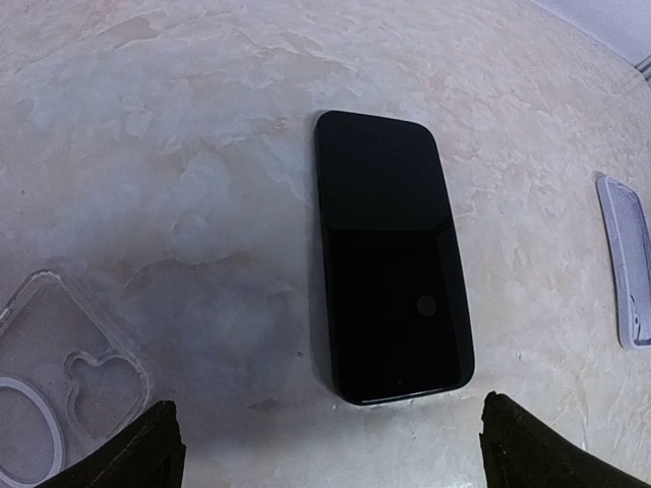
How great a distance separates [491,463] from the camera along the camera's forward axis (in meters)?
0.082

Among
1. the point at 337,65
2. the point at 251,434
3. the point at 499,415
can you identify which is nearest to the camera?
the point at 499,415

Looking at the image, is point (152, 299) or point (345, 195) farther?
point (345, 195)

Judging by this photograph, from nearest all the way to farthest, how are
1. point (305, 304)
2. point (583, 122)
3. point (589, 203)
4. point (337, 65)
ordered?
point (305, 304), point (337, 65), point (589, 203), point (583, 122)

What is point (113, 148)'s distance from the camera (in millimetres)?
154

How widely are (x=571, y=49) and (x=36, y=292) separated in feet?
1.828

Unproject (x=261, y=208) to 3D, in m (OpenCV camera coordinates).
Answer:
(-0.030, -0.017, 0.165)

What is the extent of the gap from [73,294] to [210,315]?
64 millimetres

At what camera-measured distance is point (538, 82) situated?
27.2 cm

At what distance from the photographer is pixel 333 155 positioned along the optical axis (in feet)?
0.593

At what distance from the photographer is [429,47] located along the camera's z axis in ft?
0.783

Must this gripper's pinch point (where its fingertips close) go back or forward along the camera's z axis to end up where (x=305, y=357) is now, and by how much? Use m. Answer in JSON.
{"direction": "forward", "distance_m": 0.056}

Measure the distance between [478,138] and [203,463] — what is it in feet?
0.792

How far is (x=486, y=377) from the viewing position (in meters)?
0.169

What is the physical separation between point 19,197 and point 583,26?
729 mm

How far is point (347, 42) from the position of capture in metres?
0.216

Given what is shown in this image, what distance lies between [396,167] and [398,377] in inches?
4.23

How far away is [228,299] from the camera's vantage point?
14.9cm

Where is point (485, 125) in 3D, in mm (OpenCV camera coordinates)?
(111, -83, 226)

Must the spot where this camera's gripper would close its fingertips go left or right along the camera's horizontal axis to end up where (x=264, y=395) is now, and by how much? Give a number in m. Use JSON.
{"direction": "left", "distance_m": 0.027}

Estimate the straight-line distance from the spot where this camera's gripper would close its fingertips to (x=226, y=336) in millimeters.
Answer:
67

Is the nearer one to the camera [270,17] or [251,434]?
[251,434]

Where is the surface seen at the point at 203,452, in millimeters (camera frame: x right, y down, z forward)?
(-51, 87, 126)

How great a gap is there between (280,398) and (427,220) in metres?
0.114

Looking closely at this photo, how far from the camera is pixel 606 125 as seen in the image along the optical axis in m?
0.296

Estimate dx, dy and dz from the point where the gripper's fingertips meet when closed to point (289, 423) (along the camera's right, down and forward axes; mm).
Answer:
(-17, 25, 45)

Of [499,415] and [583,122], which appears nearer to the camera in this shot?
[499,415]
